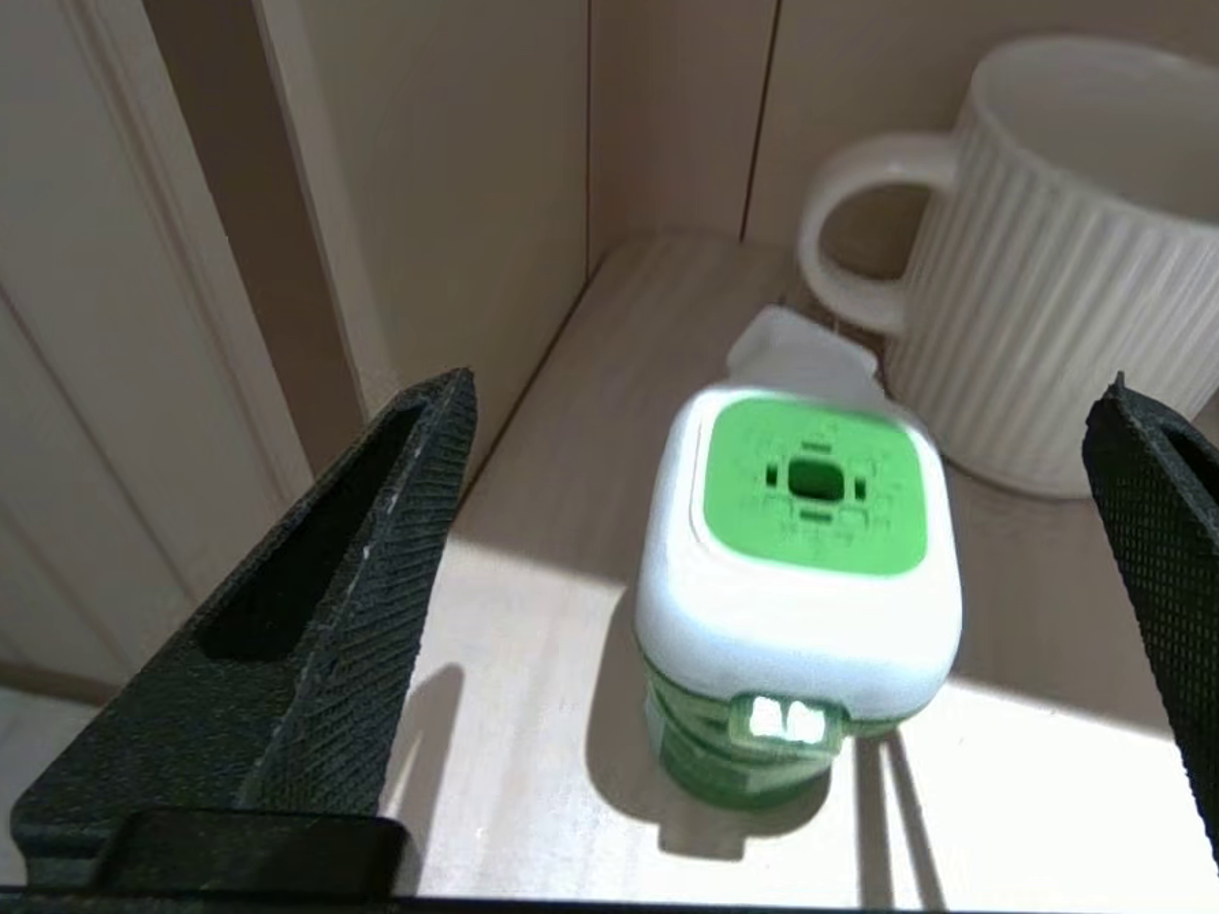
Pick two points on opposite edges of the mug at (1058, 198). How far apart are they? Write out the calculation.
Real span ~ 9.7 cm
Edge pixels: (969, 88), (1214, 391)
Span in the image = sqrt((1214 - 969)**2 + (391 - 88)**2) = 390 px
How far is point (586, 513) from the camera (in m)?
0.240
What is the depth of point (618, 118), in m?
0.291
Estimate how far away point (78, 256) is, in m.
0.480
